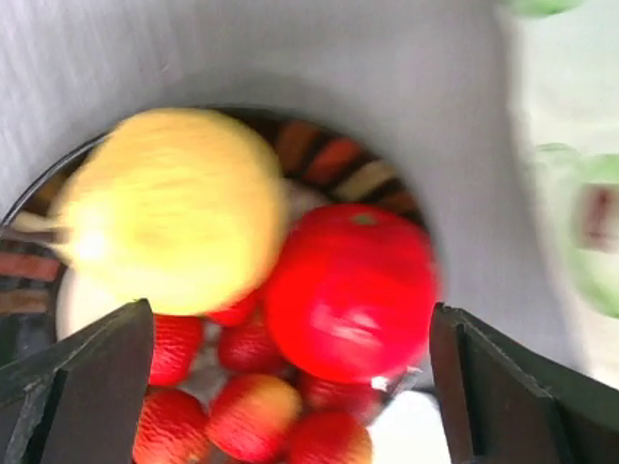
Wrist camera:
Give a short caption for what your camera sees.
Colourful fruit in a round container
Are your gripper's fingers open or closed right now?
They are open, with a wide gap between them.
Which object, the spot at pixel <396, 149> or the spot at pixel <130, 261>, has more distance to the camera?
The spot at pixel <396, 149>
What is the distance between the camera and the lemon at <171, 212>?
Approximately 178 mm
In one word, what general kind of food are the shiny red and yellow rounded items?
Fruit
